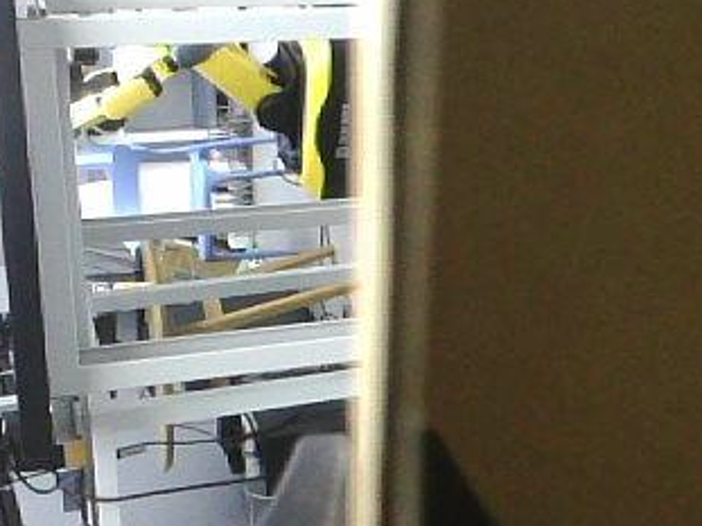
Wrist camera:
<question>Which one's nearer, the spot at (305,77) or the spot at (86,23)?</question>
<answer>spot at (86,23)</answer>
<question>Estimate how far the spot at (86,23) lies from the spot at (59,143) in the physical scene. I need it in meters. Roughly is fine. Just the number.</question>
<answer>0.2</answer>
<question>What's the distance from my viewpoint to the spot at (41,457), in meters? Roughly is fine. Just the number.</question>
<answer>1.9</answer>
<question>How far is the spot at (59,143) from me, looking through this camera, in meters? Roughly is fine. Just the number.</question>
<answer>1.7</answer>
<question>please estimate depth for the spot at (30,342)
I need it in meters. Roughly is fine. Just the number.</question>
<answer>1.8</answer>
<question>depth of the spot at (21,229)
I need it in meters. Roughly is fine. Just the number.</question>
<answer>1.7</answer>
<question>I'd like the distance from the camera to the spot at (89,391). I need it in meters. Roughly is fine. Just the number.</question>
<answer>1.9</answer>
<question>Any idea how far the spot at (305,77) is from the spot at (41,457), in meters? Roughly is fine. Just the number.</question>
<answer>2.0</answer>
